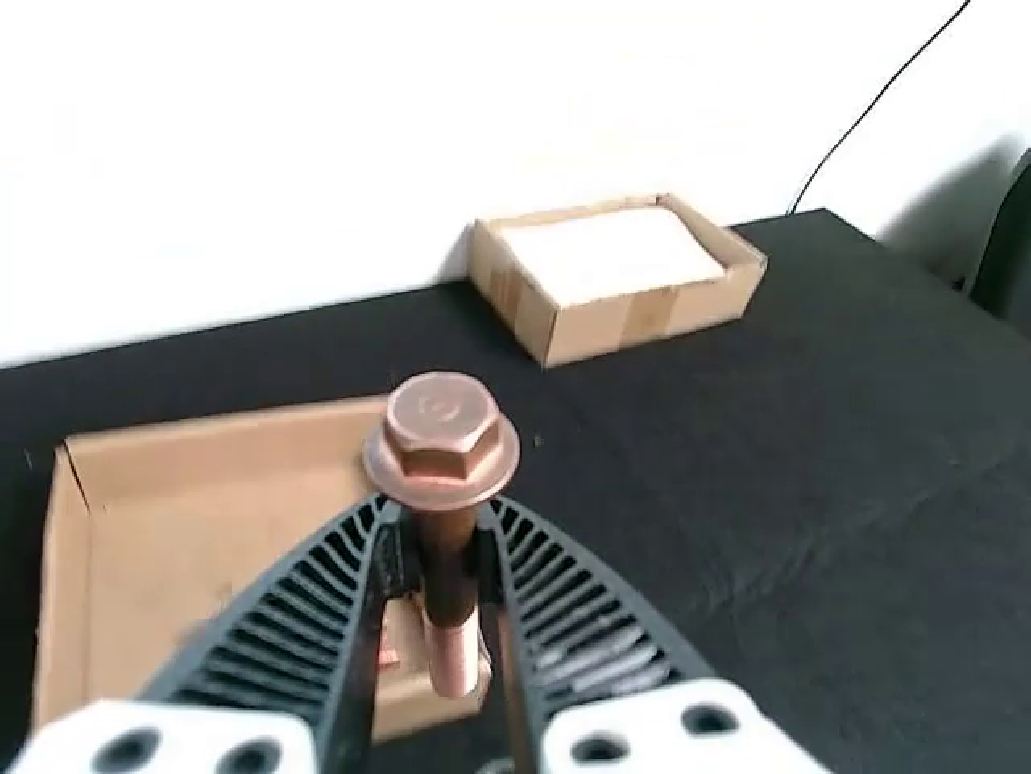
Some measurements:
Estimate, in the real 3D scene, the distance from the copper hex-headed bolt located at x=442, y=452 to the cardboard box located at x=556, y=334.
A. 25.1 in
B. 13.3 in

B

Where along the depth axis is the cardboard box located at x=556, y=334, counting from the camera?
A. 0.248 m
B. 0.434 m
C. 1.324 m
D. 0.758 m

B

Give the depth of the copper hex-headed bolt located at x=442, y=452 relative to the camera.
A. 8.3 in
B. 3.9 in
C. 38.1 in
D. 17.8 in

B

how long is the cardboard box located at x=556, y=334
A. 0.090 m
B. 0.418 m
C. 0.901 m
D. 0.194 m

D

